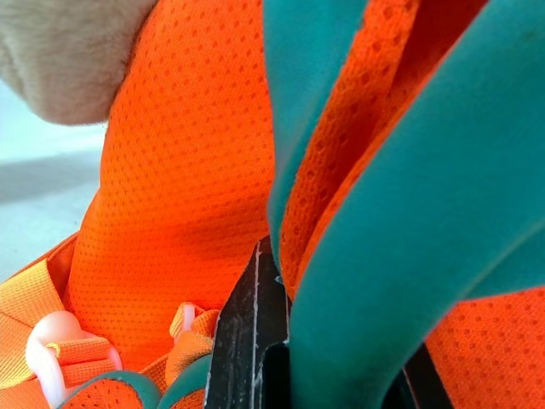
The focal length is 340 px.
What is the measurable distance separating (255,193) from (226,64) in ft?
0.12

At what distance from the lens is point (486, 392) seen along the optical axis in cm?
8.5

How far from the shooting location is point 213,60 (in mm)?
85

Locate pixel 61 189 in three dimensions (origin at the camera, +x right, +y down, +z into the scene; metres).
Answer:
(-0.188, -0.013, 0.302)

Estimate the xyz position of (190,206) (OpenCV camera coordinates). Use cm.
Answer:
(-2.4, 0.1, 10.2)

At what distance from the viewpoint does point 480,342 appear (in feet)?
0.27

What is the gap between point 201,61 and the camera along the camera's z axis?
8.5 cm

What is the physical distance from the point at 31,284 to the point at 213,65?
11.3 centimetres

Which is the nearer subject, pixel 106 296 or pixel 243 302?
pixel 243 302

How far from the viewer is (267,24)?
0.07 m

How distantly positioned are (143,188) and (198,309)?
4.5 centimetres

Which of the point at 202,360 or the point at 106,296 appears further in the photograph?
the point at 106,296

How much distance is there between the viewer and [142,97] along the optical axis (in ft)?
0.33

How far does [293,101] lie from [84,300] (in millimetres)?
114

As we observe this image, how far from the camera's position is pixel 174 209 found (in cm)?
10.3

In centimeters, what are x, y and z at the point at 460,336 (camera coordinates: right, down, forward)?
(4.8, 3.3, 8.3)

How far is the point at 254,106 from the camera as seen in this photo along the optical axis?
0.09 m

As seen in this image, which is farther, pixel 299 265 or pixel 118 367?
pixel 118 367

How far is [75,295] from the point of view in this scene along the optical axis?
5.12 inches

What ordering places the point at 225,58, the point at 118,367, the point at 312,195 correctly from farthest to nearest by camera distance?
the point at 118,367 > the point at 225,58 > the point at 312,195

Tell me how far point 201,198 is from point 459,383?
85 mm

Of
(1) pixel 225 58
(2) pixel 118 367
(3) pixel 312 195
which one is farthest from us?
(2) pixel 118 367

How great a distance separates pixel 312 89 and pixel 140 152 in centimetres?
5.9
